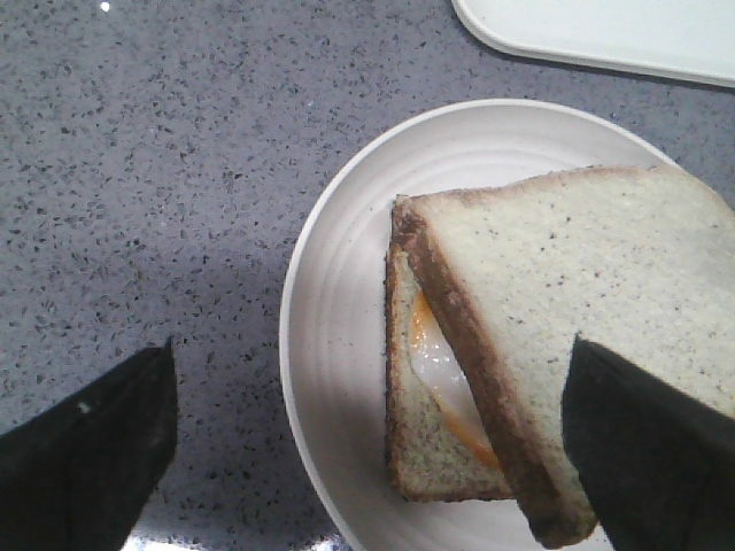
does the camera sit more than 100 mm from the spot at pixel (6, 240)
Yes
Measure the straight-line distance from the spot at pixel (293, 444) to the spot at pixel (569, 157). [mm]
165
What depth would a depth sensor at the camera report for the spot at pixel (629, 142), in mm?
239
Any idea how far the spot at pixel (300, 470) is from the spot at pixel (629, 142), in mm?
186
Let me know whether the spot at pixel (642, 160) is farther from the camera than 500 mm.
No
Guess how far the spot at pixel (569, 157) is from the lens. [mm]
248
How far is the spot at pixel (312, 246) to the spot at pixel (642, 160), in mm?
147
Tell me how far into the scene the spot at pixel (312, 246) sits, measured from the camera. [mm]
202
